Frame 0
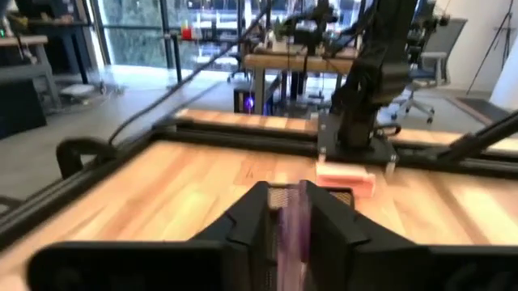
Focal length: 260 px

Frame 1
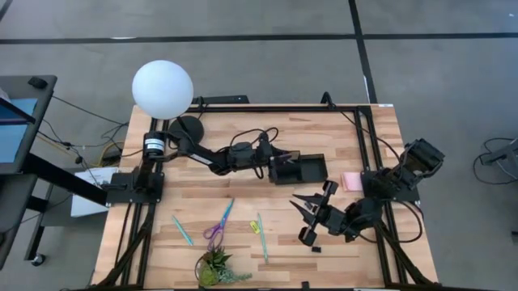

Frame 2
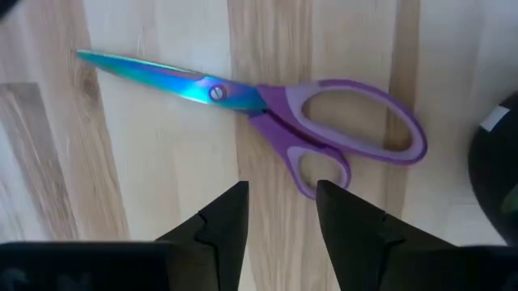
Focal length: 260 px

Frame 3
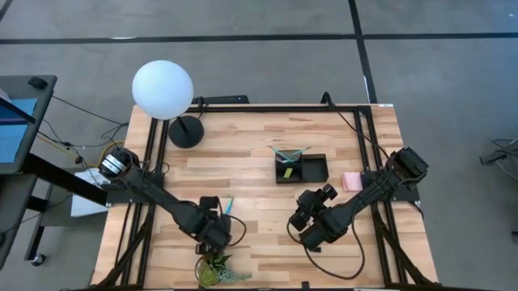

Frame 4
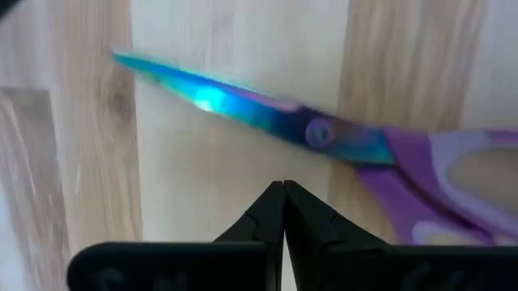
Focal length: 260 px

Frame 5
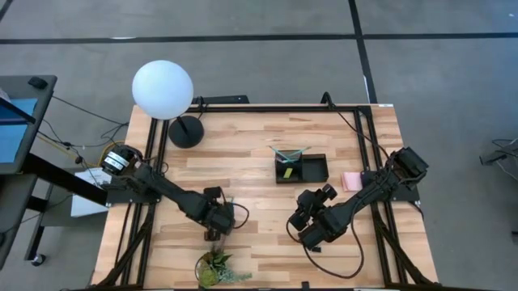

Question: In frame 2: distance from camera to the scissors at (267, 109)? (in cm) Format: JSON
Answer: {"estimate_cm": 15.2}

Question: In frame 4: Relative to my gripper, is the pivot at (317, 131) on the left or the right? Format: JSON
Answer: {"estimate": "right"}

